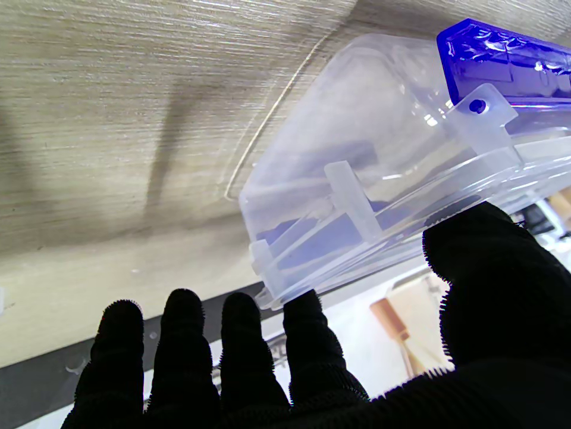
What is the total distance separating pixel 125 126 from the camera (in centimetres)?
10.7

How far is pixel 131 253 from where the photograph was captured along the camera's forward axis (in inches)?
8.15

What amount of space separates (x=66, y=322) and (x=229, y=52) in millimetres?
308

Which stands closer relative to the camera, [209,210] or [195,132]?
[195,132]

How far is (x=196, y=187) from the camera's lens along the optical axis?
165 millimetres

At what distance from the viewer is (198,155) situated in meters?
0.14

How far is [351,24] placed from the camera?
10.8cm

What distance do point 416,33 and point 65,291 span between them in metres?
0.26

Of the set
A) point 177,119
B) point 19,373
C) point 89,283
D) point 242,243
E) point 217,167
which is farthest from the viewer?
point 19,373

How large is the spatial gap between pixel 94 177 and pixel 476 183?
0.13 meters

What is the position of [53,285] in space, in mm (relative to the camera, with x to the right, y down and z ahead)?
(-150, 46, 201)

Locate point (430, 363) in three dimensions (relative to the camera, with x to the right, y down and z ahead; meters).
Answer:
(0.290, 0.299, 0.667)

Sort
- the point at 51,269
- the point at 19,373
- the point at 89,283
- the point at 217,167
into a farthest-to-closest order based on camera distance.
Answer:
1. the point at 19,373
2. the point at 89,283
3. the point at 51,269
4. the point at 217,167

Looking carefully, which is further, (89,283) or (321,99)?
(89,283)

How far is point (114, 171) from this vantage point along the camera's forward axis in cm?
12.5

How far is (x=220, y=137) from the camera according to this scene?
135 millimetres

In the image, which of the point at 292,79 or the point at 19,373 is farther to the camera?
the point at 19,373

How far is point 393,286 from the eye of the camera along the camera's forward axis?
721mm

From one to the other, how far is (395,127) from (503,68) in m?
0.06

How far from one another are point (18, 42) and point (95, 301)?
25.3 cm

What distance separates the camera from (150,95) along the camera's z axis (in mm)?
99

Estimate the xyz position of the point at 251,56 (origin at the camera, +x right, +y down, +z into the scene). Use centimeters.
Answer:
(-1.1, -5.0, 10.3)

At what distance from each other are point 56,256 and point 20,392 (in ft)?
1.05
